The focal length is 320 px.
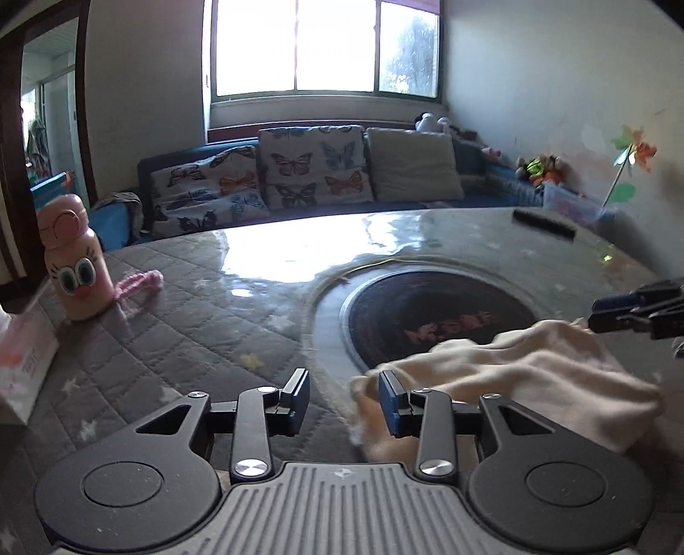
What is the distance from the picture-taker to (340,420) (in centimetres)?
22.4

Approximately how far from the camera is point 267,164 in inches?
63.99

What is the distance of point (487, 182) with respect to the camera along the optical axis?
2.058m

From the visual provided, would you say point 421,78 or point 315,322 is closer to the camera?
point 315,322

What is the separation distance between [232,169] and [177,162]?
35.9 centimetres

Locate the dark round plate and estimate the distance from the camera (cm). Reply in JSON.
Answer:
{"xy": [432, 316], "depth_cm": 33.8}

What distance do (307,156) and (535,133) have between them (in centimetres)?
159.2

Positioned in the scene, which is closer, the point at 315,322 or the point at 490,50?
the point at 315,322

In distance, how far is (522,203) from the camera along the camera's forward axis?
1779 mm

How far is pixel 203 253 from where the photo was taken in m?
0.453

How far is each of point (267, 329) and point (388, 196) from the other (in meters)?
1.708

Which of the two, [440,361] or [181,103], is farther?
[181,103]

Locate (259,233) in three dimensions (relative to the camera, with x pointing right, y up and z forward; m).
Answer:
(-0.145, 0.114, 0.518)

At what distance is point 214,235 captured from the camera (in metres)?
0.517

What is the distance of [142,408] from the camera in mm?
215

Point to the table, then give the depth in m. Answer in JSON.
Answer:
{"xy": [193, 325], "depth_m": 0.311}

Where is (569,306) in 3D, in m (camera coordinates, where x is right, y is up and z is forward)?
(0.306, -0.009, 0.355)

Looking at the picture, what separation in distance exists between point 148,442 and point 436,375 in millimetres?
192

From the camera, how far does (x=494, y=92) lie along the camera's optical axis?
193.2 centimetres
